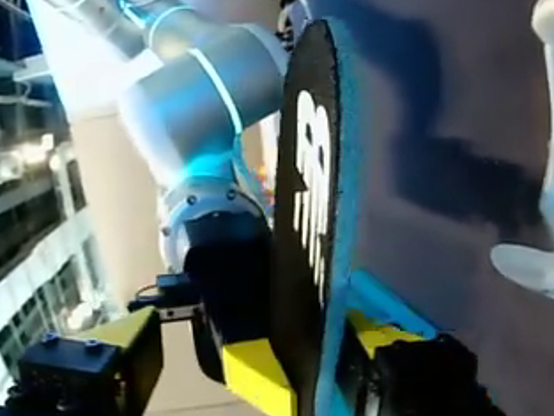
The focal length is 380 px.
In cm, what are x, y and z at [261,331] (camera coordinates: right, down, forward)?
(-0.7, 5.6, 16.3)

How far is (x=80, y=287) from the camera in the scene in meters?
6.166

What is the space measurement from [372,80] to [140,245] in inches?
88.54

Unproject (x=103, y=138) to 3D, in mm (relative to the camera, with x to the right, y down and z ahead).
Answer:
(-1094, -422, 2158)

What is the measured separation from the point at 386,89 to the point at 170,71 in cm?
34.8

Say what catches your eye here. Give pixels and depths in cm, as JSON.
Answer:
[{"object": "insole", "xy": [308, 197], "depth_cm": 10.2}]

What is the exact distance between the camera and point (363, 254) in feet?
2.483

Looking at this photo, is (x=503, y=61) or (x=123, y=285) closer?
(x=503, y=61)

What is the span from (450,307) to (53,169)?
6.771 m

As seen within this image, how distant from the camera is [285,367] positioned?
0.131m

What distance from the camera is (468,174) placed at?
0.393 m

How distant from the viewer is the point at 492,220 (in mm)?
359

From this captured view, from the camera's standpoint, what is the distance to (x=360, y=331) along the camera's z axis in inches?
3.91

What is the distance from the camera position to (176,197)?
0.325 meters

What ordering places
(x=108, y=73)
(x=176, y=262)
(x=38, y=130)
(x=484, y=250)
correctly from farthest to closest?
(x=38, y=130) → (x=108, y=73) → (x=484, y=250) → (x=176, y=262)

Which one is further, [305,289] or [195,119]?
[195,119]

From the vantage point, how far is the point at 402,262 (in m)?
0.587
